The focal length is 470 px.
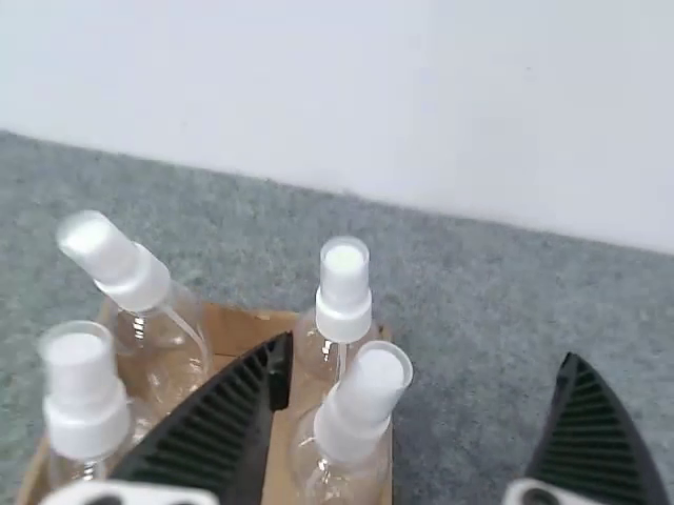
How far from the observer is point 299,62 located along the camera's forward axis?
0.306m

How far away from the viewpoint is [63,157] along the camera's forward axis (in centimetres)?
38.6

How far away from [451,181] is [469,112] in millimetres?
60

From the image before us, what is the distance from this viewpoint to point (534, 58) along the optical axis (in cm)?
28.3

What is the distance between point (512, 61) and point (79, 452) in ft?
0.953

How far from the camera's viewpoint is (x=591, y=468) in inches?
2.94

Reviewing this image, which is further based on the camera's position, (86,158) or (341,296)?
(86,158)

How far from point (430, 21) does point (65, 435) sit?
0.266m

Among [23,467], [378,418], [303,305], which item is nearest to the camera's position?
[378,418]

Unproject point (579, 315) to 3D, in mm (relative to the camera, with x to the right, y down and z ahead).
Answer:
(163, 43, 333)

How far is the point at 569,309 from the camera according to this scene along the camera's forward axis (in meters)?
0.335

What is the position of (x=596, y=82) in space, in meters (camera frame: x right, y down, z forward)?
(0.151, -0.103, 0.288)

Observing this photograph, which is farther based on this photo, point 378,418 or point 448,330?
point 448,330

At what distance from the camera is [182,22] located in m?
0.297

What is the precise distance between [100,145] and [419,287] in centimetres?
28.1

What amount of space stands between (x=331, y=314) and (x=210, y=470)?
91 mm

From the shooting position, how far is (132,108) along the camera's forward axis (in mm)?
352

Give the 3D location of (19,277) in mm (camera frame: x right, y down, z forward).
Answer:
(-217, 16, 315)

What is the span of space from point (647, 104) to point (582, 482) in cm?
29.4

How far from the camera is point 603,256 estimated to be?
37.1 centimetres

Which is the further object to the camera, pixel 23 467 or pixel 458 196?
pixel 458 196

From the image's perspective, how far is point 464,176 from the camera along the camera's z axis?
0.354 meters

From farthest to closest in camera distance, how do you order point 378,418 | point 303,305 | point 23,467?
point 303,305
point 23,467
point 378,418
